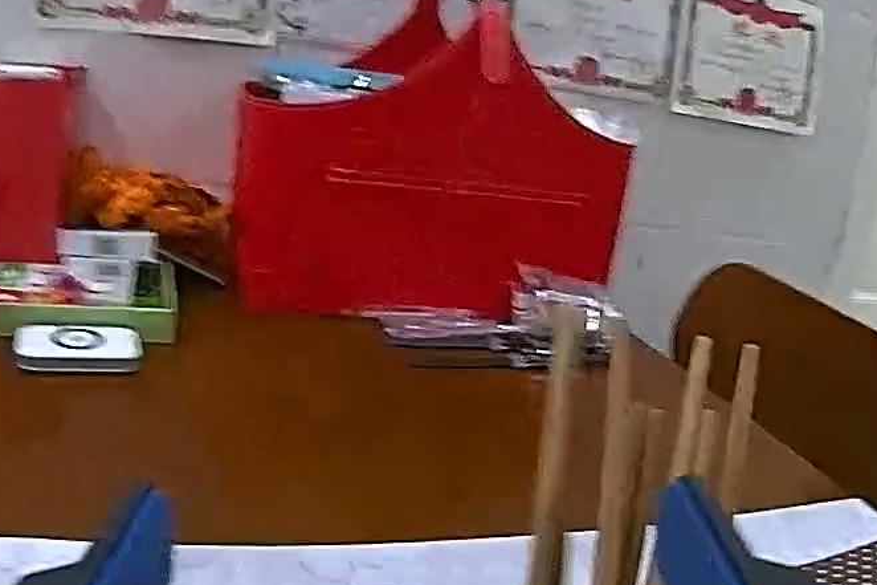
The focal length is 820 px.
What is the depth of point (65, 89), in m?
0.72
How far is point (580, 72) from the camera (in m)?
1.01
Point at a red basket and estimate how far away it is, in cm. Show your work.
Pixel: (415, 193)
Opposite edges: (239, 129), (606, 137)
Span in the image = √((606 − 239)² + (137 − 129)²) = 367 px
True span ≈ 37.1 cm
Distance from the camera = focal length × true span / span in the image = 820 × 37.1 / 367 = 82.9 cm
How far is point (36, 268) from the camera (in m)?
0.72
